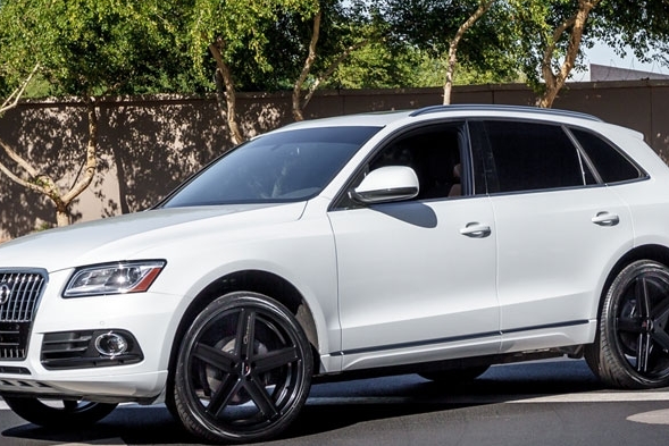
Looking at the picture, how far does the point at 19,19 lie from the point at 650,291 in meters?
16.7

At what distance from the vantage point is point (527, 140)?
9.69 m

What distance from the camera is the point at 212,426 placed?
309 inches

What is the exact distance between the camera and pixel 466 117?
9444 millimetres

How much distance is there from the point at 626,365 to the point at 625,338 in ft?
0.66

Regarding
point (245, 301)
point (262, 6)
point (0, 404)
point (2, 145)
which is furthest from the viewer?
point (2, 145)

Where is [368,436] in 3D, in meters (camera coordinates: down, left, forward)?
(1.22, -0.20, 8.30)

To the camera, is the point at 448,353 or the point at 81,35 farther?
the point at 81,35

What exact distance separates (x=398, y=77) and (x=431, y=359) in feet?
94.3

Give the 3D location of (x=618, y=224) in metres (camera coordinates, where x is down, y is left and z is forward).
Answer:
(0.01, -1.91, 9.75)

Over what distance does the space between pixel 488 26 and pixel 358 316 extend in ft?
61.8

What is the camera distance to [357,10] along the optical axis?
26461mm

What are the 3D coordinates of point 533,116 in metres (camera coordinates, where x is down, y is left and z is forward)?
(-0.72, -1.35, 9.85)

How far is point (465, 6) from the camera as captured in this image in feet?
85.5

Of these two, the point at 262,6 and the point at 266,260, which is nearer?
the point at 266,260

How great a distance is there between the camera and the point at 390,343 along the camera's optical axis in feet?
28.0

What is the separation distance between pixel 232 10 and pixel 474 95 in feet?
23.8

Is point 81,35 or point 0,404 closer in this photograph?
point 0,404

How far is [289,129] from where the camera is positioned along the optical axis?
977 cm

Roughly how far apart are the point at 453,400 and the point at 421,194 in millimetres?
1616

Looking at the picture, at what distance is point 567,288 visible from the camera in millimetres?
9409

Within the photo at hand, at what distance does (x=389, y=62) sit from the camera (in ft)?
112

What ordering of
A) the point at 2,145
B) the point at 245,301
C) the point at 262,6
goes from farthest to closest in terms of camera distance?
the point at 2,145
the point at 262,6
the point at 245,301
